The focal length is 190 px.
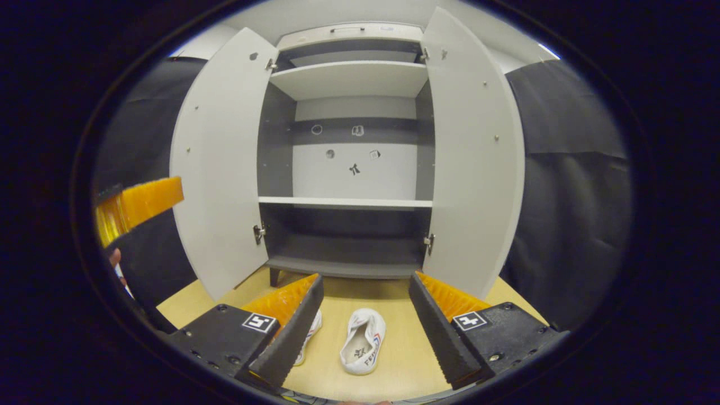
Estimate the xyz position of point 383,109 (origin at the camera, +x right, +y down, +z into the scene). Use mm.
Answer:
(85, -429, 598)

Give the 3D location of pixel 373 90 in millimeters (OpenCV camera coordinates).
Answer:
(47, -494, 536)

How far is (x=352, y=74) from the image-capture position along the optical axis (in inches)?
16.45

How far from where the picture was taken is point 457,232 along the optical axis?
10.93 inches

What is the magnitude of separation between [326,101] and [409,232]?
0.69 meters

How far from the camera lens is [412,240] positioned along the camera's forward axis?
63.7cm

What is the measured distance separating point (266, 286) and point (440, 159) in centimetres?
64.3

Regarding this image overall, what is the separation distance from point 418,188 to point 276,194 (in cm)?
49.3

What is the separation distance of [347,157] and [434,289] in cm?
62.0

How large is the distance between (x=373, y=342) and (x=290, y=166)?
695mm

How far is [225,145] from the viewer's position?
11.35 inches

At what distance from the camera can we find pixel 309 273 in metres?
0.43

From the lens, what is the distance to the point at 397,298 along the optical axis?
47.2cm

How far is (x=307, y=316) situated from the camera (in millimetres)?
97

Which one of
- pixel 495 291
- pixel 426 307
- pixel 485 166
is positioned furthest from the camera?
pixel 495 291

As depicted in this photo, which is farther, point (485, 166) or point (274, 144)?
point (274, 144)

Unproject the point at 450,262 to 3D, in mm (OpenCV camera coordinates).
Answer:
(165, 115, 288)

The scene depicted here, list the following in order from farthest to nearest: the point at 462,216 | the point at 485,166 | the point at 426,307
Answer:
the point at 462,216
the point at 485,166
the point at 426,307

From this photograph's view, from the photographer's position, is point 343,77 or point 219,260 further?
point 343,77

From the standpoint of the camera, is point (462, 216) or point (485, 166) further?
point (462, 216)

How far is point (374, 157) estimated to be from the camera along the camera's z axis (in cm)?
64.8

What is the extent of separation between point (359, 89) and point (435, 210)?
1.813 feet

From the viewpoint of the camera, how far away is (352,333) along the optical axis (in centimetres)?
30.8
